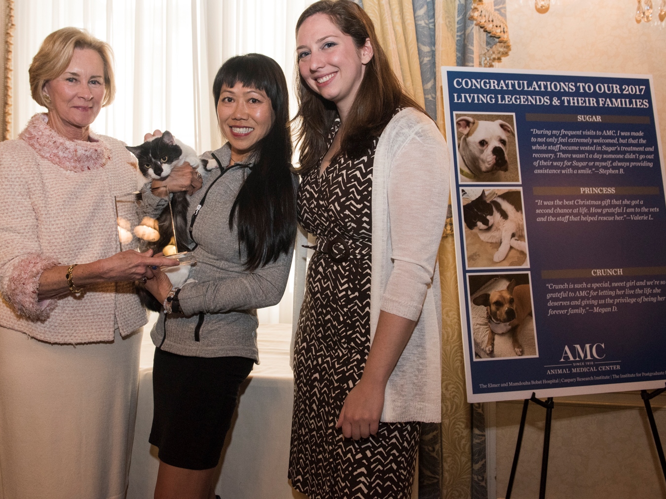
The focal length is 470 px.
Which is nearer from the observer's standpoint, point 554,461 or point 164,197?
point 164,197

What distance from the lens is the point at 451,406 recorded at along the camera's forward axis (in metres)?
2.30

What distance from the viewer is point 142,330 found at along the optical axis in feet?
5.51

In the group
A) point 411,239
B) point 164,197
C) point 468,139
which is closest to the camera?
point 411,239

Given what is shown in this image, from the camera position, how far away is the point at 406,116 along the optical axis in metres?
1.23

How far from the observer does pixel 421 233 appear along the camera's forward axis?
1.14 meters

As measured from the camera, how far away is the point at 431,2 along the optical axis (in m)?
2.28

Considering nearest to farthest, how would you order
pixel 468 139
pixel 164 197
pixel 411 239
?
pixel 411 239
pixel 164 197
pixel 468 139

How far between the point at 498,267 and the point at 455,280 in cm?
52

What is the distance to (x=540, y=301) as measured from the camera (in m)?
1.83

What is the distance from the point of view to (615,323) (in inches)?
74.0

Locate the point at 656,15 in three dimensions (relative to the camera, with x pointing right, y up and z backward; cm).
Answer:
(156, 113, -234)

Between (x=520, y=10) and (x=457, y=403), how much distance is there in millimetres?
1957

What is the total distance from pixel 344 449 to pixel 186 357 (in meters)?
0.55

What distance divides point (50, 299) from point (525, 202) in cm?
168

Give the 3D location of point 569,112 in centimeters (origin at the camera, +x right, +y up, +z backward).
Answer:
(94, 55, -192)

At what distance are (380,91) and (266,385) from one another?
49.8 inches

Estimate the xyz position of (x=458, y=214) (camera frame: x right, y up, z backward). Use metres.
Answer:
(0.48, 0.13, -1.82)

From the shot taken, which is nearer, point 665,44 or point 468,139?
point 468,139

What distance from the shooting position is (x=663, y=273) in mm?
1922

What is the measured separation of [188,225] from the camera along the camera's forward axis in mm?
1485

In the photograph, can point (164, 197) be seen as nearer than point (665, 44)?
Yes

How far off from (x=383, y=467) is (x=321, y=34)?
1157 millimetres
